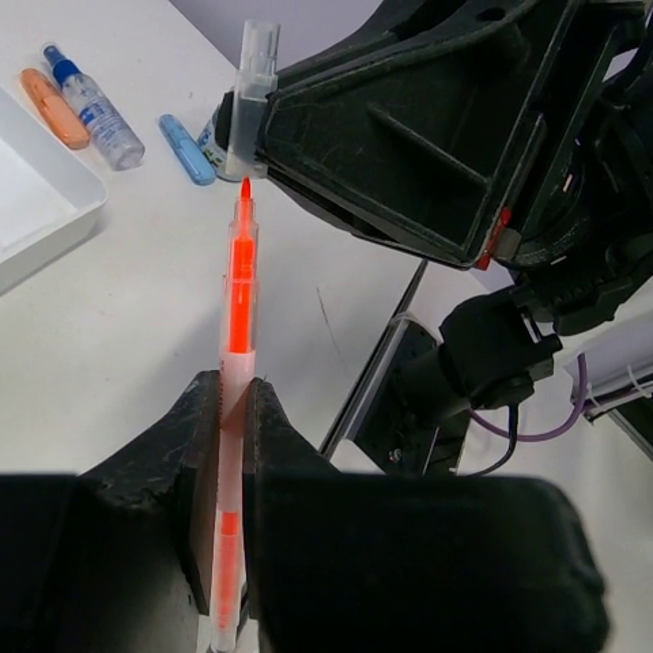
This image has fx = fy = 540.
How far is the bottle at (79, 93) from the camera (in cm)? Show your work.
Physical size: about 13.2 cm
Edge pixels: (45, 48), (135, 166)
Apparent size = sqrt((135 - 45)^2 + (166 - 48)^2) = 148 px
Depth = focal length * physical size / apparent size = 540 * 13.2 / 148 = 48.2 cm
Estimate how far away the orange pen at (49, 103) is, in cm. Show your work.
Physical size: about 8.7 cm
Edge pixels: (24, 69), (82, 147)
Apparent size = sqrt((82 - 24)^2 + (147 - 69)^2) = 97 px
Depth = focal length * physical size / apparent size = 540 * 8.7 / 97 = 48.4 cm
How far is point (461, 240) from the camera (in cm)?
15.7
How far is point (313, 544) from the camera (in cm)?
3.1
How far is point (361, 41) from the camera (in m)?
0.152
